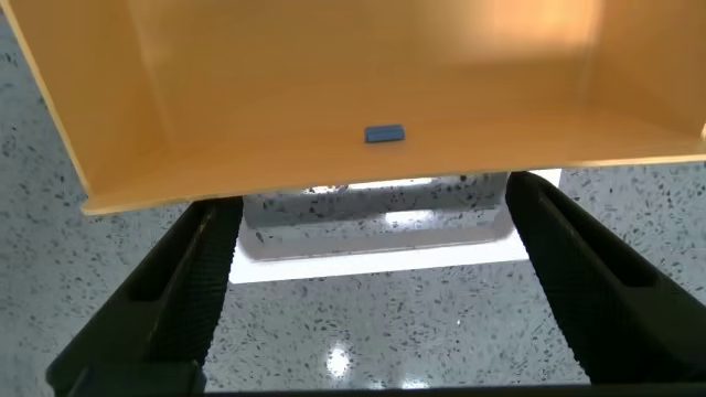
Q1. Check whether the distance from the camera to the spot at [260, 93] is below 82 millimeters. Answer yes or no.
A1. no

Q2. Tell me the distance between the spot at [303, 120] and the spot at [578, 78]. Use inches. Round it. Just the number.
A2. 5

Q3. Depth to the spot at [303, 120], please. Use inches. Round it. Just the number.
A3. 6

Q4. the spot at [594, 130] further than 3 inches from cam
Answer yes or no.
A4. yes

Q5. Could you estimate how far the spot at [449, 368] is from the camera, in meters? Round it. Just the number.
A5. 0.23

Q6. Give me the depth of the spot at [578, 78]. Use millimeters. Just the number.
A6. 156

